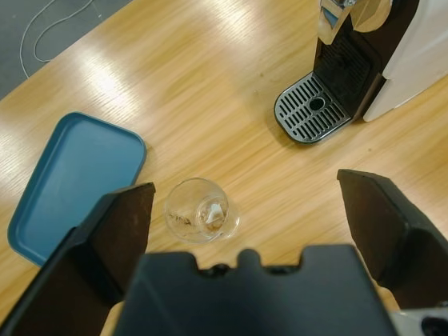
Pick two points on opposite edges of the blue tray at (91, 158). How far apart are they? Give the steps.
True span: about 24.2 cm
Edge pixels: (39, 265), (109, 124)
Span in the image = sqrt((109 - 39)^2 + (265 - 124)^2) = 157 px
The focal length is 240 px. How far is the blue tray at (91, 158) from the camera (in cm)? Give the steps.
Depth = focal length * true span / span in the image = 240 * 24.2 / 157 = 37.0 cm
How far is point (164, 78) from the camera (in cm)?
37.8
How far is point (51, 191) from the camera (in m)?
0.378
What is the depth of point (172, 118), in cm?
36.6
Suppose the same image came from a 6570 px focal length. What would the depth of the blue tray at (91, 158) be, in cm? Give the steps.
Depth = focal length * true span / span in the image = 6570 * 24.2 / 157 = 1012.7 cm
